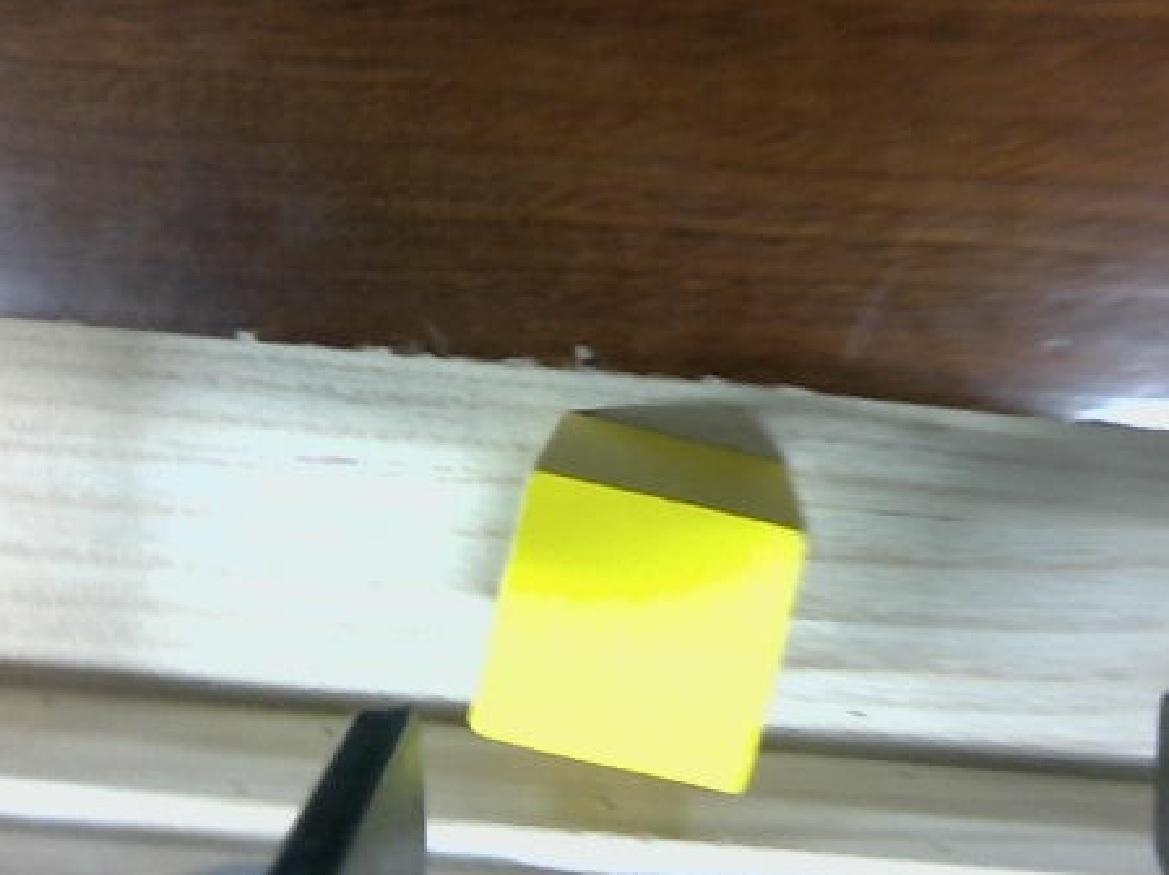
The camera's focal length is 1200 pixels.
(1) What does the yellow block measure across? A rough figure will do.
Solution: 0.05 m
